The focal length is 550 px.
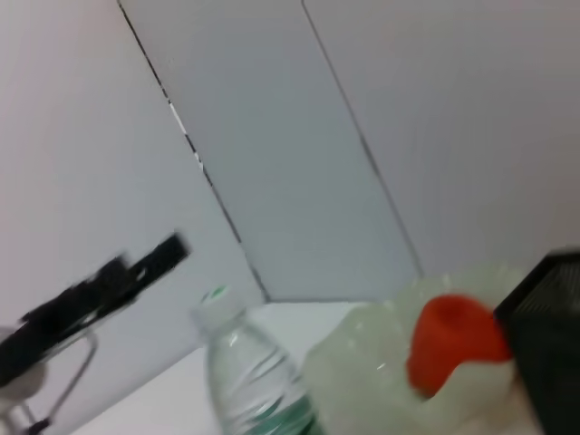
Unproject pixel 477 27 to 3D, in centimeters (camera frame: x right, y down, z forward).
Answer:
(14.7, -15.6, 45.1)

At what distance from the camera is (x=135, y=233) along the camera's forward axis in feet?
2.894

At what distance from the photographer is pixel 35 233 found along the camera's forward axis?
808 millimetres

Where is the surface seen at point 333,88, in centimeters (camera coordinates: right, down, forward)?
(4.1, -14.5, 61.1)

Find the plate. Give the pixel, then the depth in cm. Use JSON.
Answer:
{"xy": [362, 371], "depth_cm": 51.2}

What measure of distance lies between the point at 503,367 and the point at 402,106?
0.277 meters

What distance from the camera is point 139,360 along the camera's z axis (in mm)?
875

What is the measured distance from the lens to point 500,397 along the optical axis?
404 mm

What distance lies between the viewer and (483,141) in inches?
19.44

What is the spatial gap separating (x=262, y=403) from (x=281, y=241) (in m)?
0.529

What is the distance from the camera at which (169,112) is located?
0.924 metres

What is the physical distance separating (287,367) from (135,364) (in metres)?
0.594

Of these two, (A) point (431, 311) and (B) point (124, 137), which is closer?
(A) point (431, 311)

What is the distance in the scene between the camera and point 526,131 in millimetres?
459

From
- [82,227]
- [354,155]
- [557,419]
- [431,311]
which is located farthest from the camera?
[82,227]

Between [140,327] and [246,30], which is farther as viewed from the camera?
[140,327]

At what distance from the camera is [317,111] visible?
649 millimetres

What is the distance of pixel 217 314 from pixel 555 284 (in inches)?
8.03
